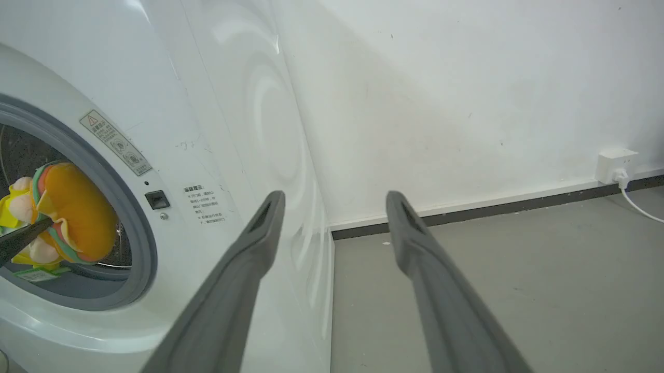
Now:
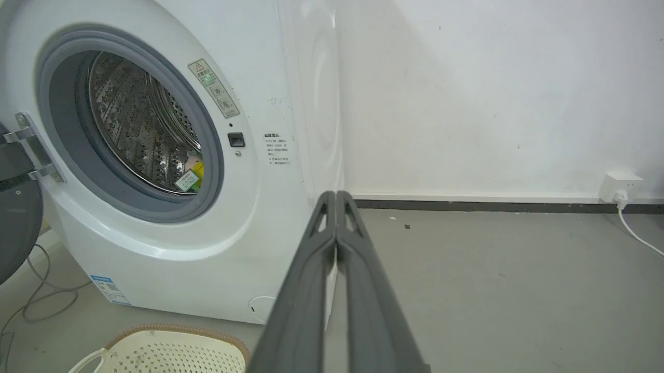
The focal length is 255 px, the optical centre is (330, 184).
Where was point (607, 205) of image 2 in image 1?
[607, 187]
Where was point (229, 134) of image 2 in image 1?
[147, 195]
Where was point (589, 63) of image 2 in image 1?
[554, 45]
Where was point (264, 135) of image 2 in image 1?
[185, 190]
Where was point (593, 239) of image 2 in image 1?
[603, 227]
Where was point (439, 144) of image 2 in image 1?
[418, 155]
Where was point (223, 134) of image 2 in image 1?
[140, 195]
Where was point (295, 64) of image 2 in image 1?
[208, 95]
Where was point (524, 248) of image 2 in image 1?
[533, 252]
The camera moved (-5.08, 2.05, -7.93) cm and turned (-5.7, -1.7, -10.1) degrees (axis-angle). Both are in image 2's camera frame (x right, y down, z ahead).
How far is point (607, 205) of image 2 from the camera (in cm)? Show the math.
In image 1: (607, 187)
Lens distortion: too large to triangulate
Depth by eye ≈ 83.1 cm
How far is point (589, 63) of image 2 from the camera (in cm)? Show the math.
In image 1: (554, 45)
Lens distortion: too large to triangulate
Depth by eye ≈ 65.4 cm
